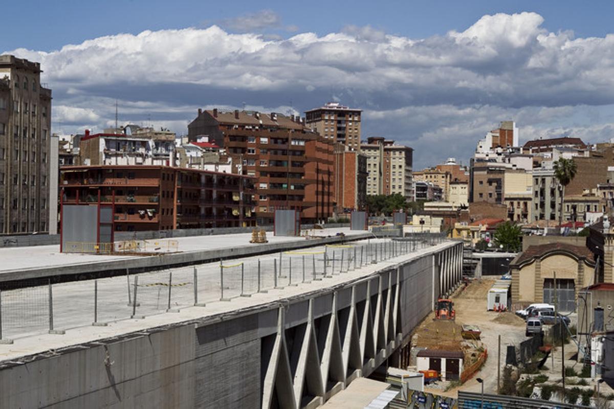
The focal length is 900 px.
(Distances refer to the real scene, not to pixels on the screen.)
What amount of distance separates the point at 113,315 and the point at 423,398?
60.4 feet

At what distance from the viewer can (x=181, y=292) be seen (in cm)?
2997

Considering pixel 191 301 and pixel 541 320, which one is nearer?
pixel 191 301

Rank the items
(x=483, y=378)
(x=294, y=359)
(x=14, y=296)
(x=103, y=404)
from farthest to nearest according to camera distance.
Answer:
(x=483, y=378)
(x=294, y=359)
(x=14, y=296)
(x=103, y=404)

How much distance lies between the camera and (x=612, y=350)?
44.2 meters

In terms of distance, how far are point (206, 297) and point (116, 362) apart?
919 centimetres

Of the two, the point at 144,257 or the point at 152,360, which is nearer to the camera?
the point at 152,360

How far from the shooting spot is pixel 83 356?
19578 mm

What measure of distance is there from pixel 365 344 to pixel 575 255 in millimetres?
35852

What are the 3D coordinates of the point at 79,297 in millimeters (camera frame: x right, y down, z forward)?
(-7194, 2931, 28406)

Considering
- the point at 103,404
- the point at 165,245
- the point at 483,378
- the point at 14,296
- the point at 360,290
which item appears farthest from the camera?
the point at 165,245

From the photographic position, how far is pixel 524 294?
75.8 metres

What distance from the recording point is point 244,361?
88.3 feet

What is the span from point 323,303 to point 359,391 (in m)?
5.06

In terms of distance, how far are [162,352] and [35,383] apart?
4.71 meters

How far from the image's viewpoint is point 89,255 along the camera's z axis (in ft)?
150

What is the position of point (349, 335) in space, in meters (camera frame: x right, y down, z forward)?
(1.83, 5.68, 38.97)

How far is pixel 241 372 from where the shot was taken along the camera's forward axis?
26688mm

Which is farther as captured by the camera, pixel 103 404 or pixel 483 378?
pixel 483 378

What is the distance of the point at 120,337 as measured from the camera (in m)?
21.2

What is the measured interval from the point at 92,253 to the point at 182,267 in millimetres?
4793

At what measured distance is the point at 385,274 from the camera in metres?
48.4

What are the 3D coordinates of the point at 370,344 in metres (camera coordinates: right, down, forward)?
(3.17, 6.99, 44.81)
